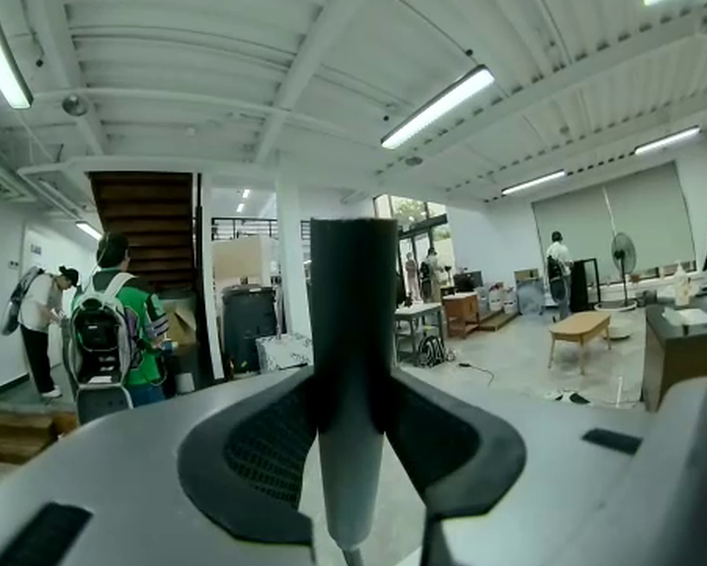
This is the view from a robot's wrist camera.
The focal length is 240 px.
**Say how much deeper point (527,135) sits than point (364,105).**
0.56 m.

**If I'm looking through this camera, how far away is point (293,110)?**
1.81 m.

**What is the distance between the camera and point (405,146)?**
2.68 m.

**Guess how far point (518,328) is from the lens.**
4.02 m.

**Along the viewing direction, how far away is point (444,148)?**
2.45 m.

**I want to know how far point (405,146) is from point (293,110).**
1.51 m.

**Need depth of point (339,140) from the camera.**
2.41 m.

